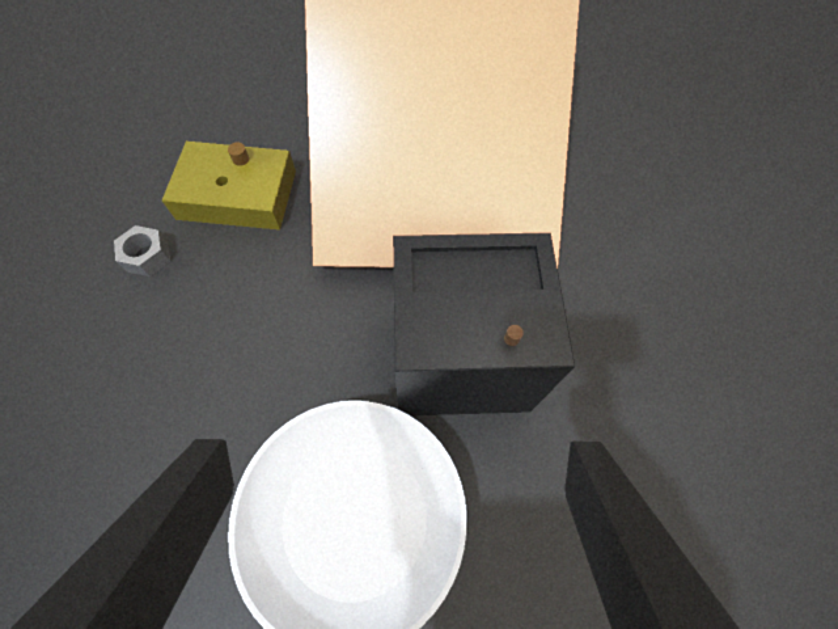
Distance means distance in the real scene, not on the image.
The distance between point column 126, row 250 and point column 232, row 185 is 0.07 m.
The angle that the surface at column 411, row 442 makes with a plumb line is 31°.
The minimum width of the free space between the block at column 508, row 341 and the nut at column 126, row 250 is 0.14 m.
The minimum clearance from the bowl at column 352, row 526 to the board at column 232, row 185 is 0.13 m.
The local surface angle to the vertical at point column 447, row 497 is 28°.
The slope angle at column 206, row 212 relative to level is 90°.
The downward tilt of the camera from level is 65°.
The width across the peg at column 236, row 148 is 0.01 m.
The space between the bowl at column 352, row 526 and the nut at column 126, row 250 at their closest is 0.14 m.
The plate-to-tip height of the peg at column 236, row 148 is 0.01 m.
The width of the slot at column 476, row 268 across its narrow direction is 0.02 m.
